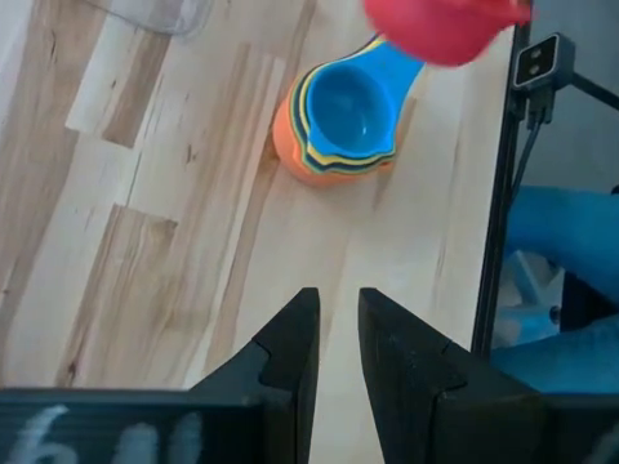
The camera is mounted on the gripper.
> How far apart are point (152, 165) and point (352, 98) in real space, point to point? Reply in plain English.
The Euclidean distance from point (152, 165) to point (352, 98) measures 14.7 centimetres.
> What's the camera's distance to point (250, 31)? Reply in plain English.
From where the picture was taken, point (250, 31) is about 33.2 centimetres away.
> How far away from the viewer does point (159, 387) sit? Reply in plain English.
From the look of it, point (159, 387) is 27.5 centimetres from the camera.
> What's the camera's distance to point (352, 98)? Reply in plain English.
From the viewpoint of this photo, point (352, 98) is 29.1 centimetres away.
